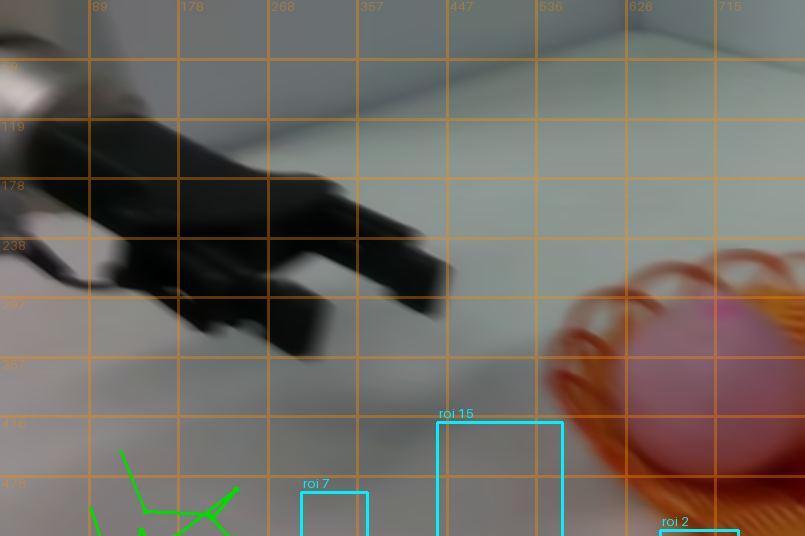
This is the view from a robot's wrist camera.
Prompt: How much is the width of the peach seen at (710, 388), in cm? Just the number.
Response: 6.4

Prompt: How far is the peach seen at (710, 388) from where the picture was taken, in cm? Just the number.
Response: 37.9

